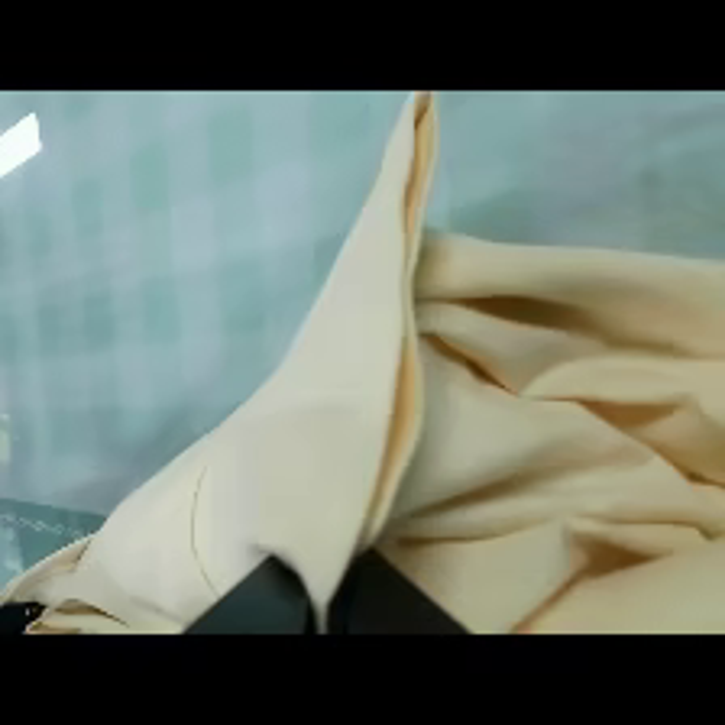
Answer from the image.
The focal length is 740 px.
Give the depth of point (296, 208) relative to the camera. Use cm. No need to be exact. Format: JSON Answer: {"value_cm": 36}
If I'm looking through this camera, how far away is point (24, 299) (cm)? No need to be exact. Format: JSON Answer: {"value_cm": 58}
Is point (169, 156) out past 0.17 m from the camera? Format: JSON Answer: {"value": true}
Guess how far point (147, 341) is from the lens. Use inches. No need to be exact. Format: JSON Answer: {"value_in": 18}
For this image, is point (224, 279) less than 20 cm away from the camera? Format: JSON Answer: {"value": false}
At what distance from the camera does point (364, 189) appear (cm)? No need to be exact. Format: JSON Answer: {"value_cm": 33}
